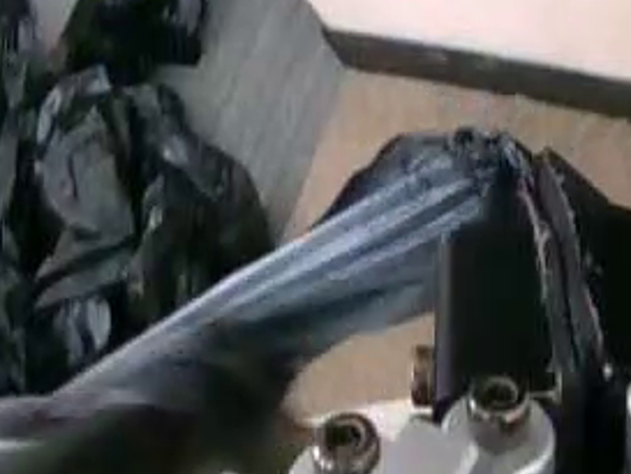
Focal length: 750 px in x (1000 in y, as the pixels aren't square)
What depth does the camera see the spot at pixel (174, 227) at?
91.3 centimetres.
What depth does the camera see the spot at pixel (206, 257) at?
90.8 centimetres.
What depth does the camera see the spot at pixel (431, 449) at?
8.2 centimetres.
What depth does the camera see the spot at pixel (250, 19) at?
114.6 centimetres.
What depth does the camera see the spot at pixel (278, 24) at?
110.4 centimetres.
